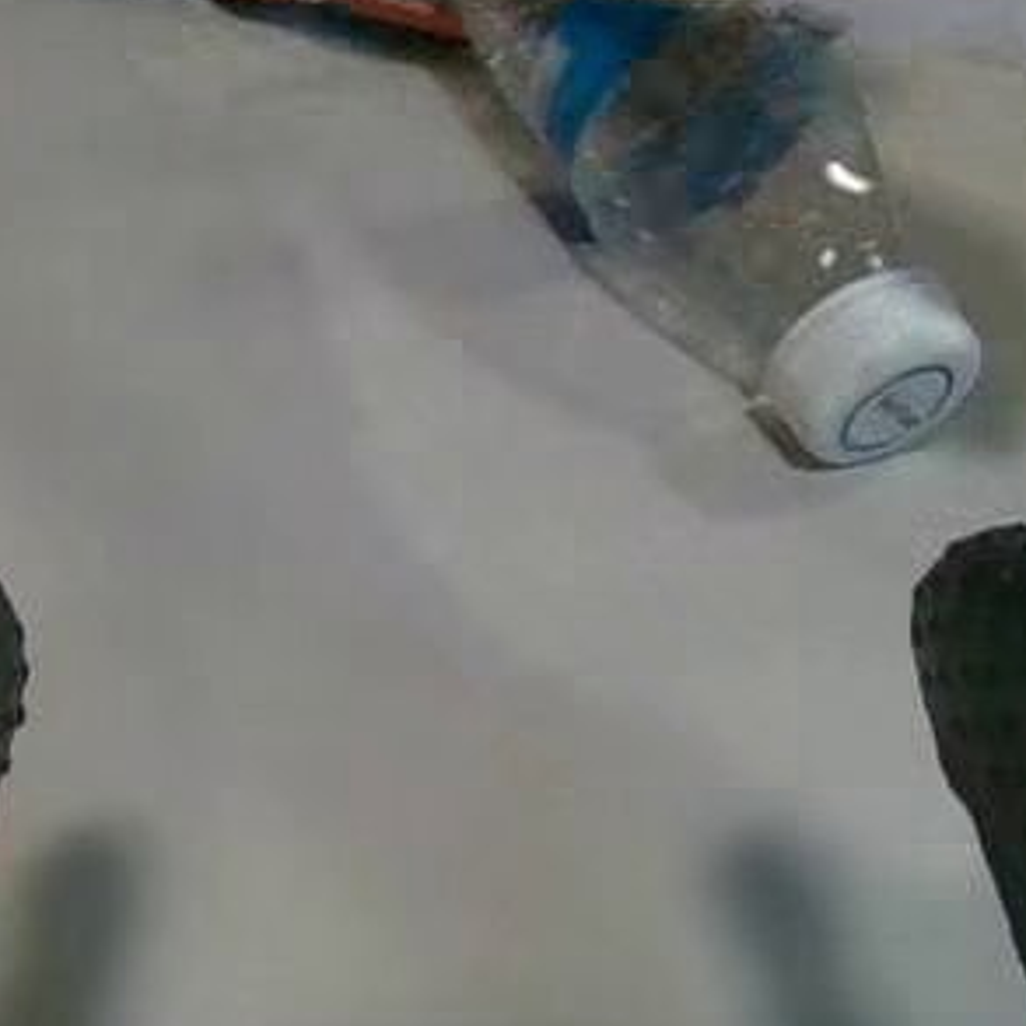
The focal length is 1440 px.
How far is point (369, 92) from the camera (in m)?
0.31
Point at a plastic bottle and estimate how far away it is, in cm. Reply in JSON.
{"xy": [705, 124], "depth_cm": 22.9}
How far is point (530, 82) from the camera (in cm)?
25.4
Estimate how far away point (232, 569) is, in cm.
20.0
